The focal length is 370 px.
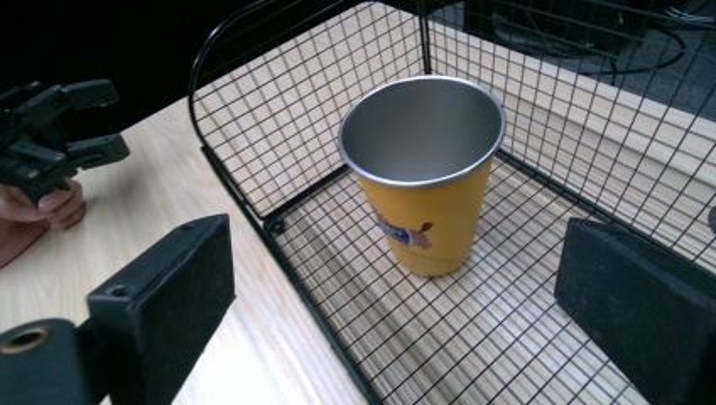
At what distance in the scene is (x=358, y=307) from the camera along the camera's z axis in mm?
263

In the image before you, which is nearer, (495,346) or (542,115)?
(495,346)

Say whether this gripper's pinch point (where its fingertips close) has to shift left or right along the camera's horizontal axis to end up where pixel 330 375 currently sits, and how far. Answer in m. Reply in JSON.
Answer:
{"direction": "left", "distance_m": 0.027}

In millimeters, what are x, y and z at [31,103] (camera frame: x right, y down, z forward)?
(-304, -92, 340)

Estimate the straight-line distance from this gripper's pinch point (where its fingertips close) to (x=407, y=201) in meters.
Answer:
0.07

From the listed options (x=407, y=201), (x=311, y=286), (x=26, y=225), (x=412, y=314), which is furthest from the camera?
(x=26, y=225)

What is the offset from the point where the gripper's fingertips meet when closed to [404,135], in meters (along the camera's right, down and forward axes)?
(0.022, -0.050, 0.130)

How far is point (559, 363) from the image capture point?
21.4 centimetres

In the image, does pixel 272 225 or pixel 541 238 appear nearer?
pixel 541 238

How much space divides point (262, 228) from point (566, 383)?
246 millimetres

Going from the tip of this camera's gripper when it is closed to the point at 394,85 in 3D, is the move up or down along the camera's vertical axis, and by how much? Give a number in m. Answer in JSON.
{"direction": "up", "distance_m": 0.076}

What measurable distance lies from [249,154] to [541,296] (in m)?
0.31

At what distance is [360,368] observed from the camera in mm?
234

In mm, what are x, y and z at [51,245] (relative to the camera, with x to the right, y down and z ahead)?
(-317, 45, 377)

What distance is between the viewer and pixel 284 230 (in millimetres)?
317

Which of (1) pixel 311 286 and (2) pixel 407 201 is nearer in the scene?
(2) pixel 407 201

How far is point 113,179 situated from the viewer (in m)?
0.43

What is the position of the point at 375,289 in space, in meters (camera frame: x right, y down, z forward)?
(0.013, 0.064, 0.269)

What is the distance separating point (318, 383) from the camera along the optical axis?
238 mm

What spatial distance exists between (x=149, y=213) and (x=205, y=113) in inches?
6.48

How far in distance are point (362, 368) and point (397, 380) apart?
24 mm

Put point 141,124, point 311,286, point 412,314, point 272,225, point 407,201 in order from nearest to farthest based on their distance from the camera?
point 407,201 → point 412,314 → point 311,286 → point 272,225 → point 141,124

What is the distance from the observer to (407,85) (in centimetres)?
21.8

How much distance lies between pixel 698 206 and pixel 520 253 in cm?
12.7

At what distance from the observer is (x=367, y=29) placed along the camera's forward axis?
0.53 metres

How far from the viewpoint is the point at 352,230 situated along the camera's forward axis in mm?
308

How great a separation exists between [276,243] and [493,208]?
179 millimetres
